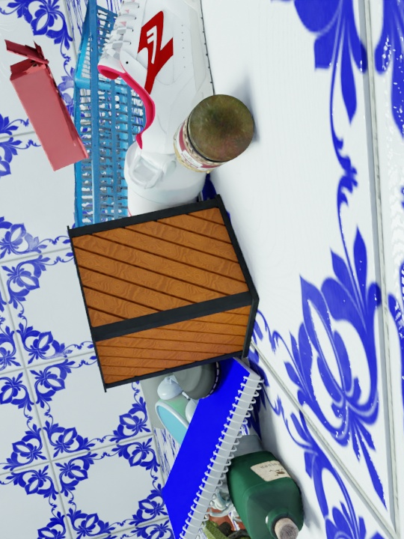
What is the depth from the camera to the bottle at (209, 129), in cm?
62.2
